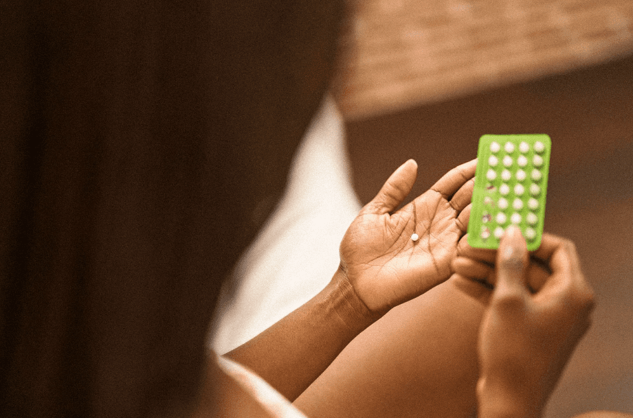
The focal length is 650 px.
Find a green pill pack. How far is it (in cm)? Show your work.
Pixel: (509, 189)
Endpoints: (495, 248), (522, 135)
Size in pixels = √((522 − 495)² + (248 − 135)²) = 116 px
True size ≈ 10.0 cm
Depth = focal length × true size / size in pixels = 650 × 10.0 / 116 = 56.0 cm
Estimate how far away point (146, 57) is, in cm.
43.2
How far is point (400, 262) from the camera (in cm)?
64.6
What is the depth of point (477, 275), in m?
0.569
